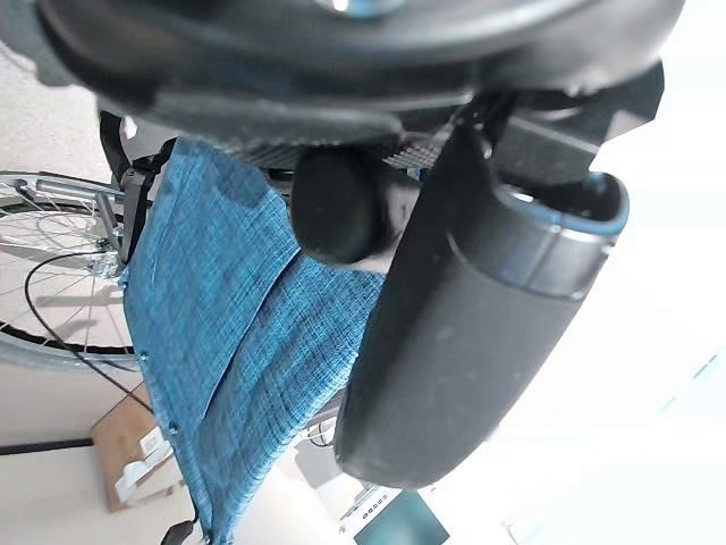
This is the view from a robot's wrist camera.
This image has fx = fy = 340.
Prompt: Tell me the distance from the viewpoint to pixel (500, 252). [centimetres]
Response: That's 5.0 centimetres.

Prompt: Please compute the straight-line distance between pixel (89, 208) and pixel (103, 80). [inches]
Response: That's roughly 40.0 inches.

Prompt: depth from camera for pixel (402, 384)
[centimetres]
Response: About 6.9 centimetres from the camera.

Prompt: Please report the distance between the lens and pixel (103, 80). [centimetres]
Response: 4.9 centimetres, roughly.

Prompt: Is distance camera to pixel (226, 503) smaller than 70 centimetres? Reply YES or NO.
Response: YES

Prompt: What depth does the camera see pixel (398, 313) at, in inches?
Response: Approximately 2.5 inches.

